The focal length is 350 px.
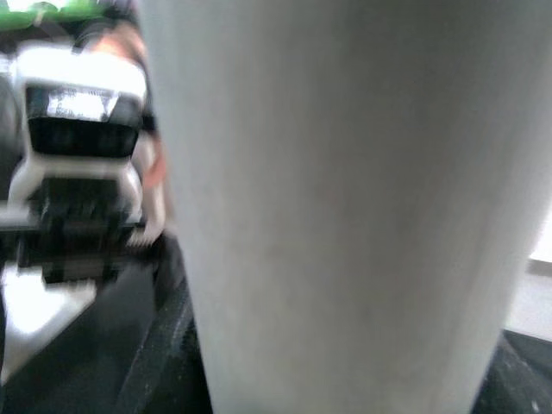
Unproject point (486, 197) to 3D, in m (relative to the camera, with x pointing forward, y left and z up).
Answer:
(0.045, -0.028, 0.001)

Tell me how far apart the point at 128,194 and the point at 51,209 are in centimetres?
3.2

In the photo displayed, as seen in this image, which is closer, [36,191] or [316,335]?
[316,335]

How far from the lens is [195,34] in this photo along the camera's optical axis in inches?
1.69

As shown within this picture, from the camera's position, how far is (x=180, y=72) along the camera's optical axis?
0.05m

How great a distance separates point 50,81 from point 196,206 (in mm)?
112

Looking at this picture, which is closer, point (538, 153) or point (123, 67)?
point (538, 153)

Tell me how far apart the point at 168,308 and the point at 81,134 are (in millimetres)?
104

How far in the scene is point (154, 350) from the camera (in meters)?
0.06

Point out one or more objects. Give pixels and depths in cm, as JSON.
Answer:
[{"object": "leg", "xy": [345, 208], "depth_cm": 4.4}]

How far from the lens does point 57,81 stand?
130 mm

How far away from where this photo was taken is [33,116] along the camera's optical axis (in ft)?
0.42

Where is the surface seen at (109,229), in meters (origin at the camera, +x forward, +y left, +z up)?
(0.162, 0.077, -0.012)

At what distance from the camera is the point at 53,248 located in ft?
0.52

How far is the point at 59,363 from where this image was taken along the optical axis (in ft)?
0.58

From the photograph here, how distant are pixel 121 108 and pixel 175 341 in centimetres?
11.1

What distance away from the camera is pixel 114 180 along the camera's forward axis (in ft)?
0.54
